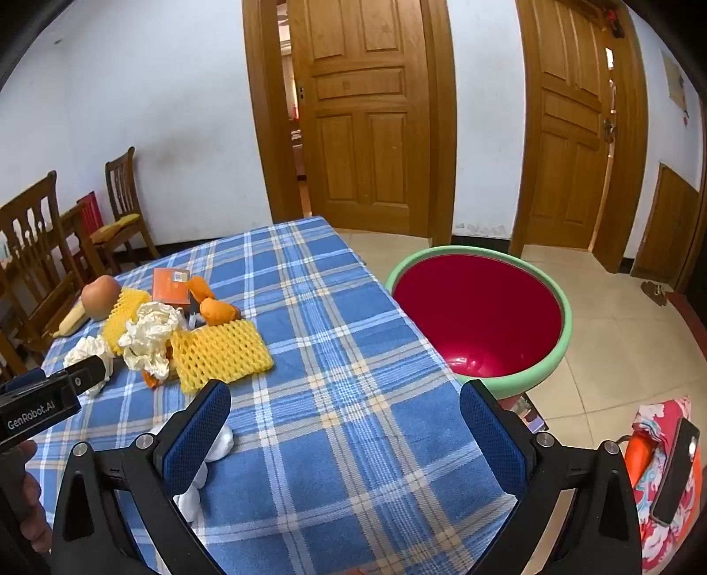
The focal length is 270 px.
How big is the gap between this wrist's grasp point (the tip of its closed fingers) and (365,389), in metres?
0.082

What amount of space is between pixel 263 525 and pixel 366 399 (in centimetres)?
12.0

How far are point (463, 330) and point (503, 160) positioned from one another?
42.06 inches

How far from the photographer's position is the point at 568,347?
828 mm

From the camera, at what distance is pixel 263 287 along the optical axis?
0.326 m

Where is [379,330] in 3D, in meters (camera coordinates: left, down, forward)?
(-0.030, 0.026, 0.254)

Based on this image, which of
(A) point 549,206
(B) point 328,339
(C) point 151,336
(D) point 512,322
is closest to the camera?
(C) point 151,336

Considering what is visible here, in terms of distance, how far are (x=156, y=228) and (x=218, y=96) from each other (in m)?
1.066

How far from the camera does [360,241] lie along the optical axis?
160.9 centimetres

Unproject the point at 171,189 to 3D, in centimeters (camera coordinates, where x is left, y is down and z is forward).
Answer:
(113.3, -72.7, 138.6)

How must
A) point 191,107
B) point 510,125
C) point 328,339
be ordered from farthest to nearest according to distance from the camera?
1. point 191,107
2. point 510,125
3. point 328,339

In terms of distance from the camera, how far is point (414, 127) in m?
1.200

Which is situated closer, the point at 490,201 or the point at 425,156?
the point at 490,201

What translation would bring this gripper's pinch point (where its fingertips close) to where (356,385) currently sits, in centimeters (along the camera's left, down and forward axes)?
(-0.6, 2.8, 7.8)

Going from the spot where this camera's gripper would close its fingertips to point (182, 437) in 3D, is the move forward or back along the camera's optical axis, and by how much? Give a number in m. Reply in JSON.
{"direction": "back", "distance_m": 0.062}

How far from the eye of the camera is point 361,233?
168.5 centimetres

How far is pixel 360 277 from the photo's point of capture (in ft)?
1.064

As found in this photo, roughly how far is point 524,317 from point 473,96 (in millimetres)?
1110

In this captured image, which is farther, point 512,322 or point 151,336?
point 512,322

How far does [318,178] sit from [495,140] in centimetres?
108.0

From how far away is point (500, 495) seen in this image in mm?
122

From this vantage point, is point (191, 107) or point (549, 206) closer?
point (191, 107)

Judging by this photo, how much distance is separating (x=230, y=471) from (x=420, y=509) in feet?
0.422

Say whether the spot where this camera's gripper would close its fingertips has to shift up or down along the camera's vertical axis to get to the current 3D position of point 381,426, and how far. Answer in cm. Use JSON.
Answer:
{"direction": "down", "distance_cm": 5.0}

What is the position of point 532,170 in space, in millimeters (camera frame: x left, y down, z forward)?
(-918, -655, 1014)

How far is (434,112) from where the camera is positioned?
1053 millimetres

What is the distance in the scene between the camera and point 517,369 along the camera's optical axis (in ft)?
1.297
